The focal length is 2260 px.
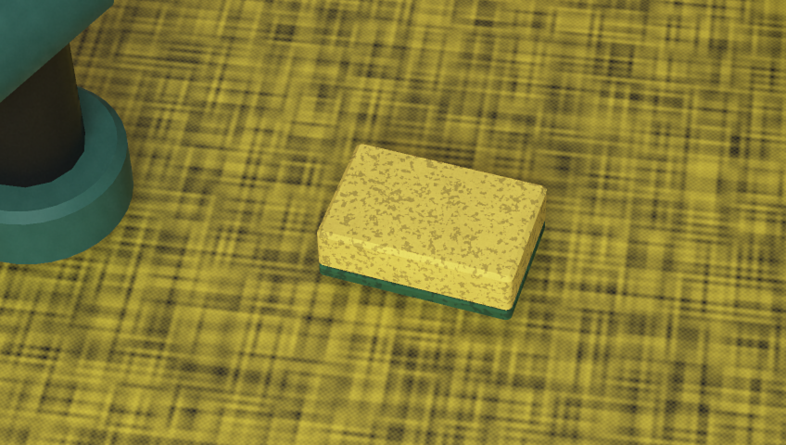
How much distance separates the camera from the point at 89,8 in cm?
93.3

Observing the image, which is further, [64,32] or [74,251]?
[74,251]

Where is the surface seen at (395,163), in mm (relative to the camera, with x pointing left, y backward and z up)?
(-1, -999, 26)

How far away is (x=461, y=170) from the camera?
996 millimetres

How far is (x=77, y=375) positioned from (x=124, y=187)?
93mm

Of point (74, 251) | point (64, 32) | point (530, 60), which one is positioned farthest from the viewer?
point (530, 60)

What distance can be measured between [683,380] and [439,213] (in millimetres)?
127

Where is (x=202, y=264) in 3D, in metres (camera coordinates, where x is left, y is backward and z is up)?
(0.084, -1.001, -0.019)

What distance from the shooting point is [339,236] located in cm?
97.3

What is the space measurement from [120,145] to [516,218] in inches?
7.04

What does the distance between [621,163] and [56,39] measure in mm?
271

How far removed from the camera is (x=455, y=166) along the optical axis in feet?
3.272

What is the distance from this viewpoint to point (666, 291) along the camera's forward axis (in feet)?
3.236

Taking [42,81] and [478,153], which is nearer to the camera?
[42,81]

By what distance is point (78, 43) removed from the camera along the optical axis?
1092 millimetres

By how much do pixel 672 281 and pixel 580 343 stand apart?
2.12 inches

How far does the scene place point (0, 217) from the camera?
977mm

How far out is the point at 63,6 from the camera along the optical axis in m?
0.919

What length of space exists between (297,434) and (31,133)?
0.171 metres

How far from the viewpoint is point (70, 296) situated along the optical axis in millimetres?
990

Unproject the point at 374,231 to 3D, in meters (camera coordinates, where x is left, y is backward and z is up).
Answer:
(0.008, -0.974, -0.004)

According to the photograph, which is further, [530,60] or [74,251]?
[530,60]

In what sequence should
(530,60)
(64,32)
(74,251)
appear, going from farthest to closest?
(530,60) → (74,251) → (64,32)
